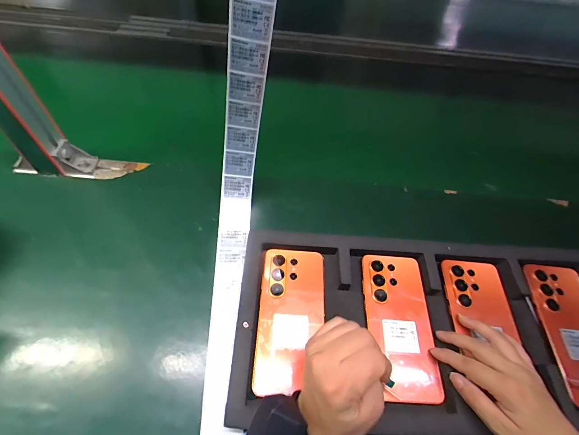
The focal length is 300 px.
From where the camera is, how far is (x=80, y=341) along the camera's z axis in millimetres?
342

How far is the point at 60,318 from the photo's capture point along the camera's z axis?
35.7cm

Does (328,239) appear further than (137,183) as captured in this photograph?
No

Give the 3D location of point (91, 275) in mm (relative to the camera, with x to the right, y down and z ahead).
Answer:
(-254, 75, 389)

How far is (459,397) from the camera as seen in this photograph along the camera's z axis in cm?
31.3

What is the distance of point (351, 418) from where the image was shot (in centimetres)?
21.5

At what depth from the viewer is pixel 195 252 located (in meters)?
0.417

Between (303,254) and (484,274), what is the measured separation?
0.245m

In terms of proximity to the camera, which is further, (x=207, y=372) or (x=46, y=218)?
(x=46, y=218)

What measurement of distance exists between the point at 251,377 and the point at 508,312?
324 millimetres

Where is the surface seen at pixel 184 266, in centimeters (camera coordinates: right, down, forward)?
(-14.2, 6.5, 40.8)

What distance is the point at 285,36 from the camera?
30.30 inches

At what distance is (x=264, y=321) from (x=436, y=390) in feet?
0.666

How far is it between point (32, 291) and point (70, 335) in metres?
0.087

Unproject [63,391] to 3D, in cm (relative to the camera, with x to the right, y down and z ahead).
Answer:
(-23.6, 18.2, 31.7)

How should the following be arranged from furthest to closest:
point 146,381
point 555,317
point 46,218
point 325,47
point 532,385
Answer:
point 325,47 → point 46,218 → point 555,317 → point 146,381 → point 532,385

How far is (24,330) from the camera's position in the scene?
34.7 cm

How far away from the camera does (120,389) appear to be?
324mm

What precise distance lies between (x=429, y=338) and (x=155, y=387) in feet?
1.043

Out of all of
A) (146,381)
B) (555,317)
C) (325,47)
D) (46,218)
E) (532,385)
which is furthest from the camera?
(325,47)

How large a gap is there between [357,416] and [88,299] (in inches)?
13.25

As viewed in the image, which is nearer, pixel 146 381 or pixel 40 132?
pixel 146 381

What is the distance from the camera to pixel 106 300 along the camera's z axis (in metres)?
0.372
